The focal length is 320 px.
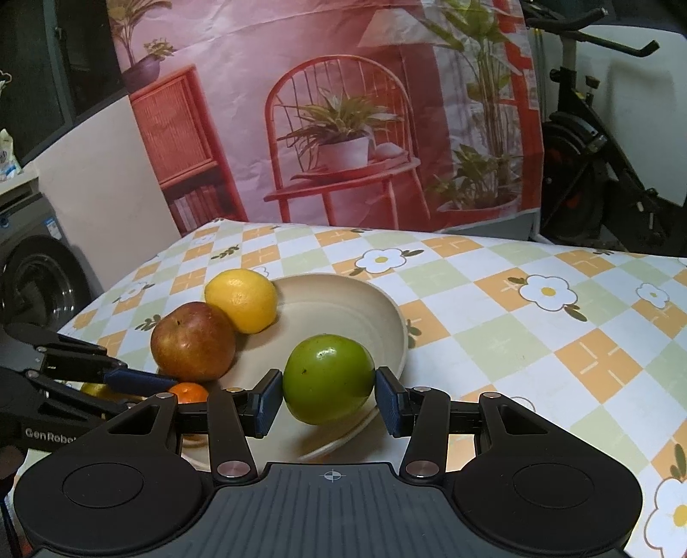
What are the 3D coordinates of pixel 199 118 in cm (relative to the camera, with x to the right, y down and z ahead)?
(-34.0, -47.8, 69.8)

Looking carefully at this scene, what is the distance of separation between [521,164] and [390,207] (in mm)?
516

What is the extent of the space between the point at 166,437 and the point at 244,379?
0.576 feet

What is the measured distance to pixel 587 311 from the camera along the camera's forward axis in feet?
0.660

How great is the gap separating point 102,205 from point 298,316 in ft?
4.005

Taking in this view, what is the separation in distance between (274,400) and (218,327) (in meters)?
0.119

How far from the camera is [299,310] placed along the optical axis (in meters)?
0.288

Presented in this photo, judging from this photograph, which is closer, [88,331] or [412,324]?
[412,324]

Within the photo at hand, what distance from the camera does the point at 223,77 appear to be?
0.650 m

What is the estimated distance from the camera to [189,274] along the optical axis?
447mm

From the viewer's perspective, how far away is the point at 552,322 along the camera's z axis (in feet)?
0.676

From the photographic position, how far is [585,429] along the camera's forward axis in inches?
5.13

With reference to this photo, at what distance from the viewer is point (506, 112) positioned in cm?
79.0

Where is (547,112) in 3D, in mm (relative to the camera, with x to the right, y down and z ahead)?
(812, -698, 828)

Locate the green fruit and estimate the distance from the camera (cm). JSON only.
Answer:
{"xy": [328, 378], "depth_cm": 13.1}

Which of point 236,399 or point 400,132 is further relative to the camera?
point 400,132

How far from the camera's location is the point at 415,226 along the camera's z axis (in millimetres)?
976

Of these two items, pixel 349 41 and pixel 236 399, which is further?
pixel 349 41
